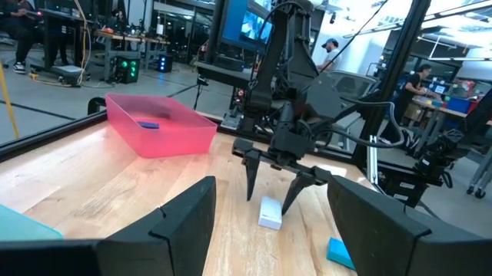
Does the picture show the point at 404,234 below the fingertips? Yes
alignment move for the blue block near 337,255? Right by 11.5 cm, down by 21.7 cm
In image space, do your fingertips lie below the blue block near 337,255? No
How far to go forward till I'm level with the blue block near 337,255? 17.8 cm
